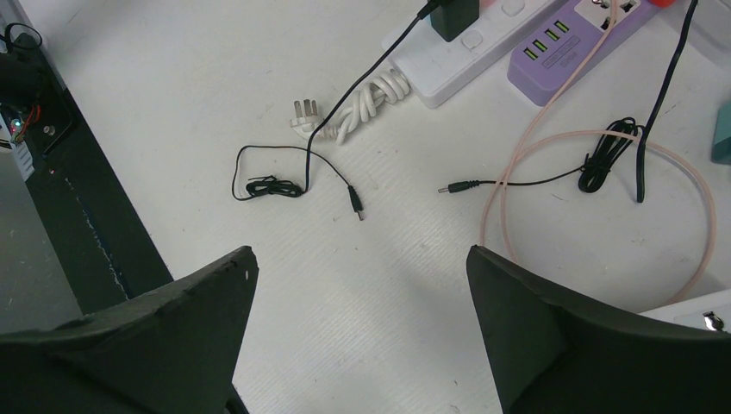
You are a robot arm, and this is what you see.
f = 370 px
Is the gripper currently to the right of the white power strip seen at (440, 65), so that it must move left? True or false?
Answer: false
Guess how far the extension strip seen at (546, 56) is from the lens.
Answer: 294 mm
Determine whether the extension strip seen at (546, 56) is positioned to the right of the gripper in the frame. True or false?
Answer: true
Robot self-check: advance 430 mm in gripper direction; still short of the white power strip seen at (440, 65)? True or false?
Answer: false
